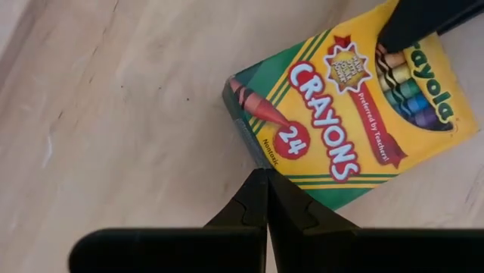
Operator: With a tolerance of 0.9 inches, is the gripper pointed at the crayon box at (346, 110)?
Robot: No.
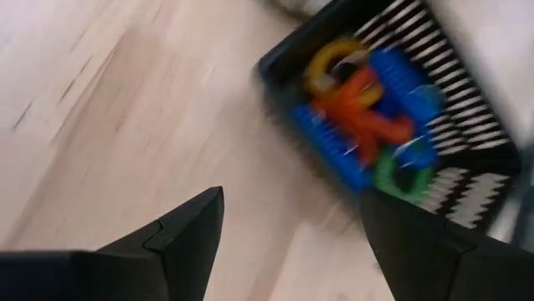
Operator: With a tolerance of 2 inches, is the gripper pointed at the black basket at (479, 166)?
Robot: No.
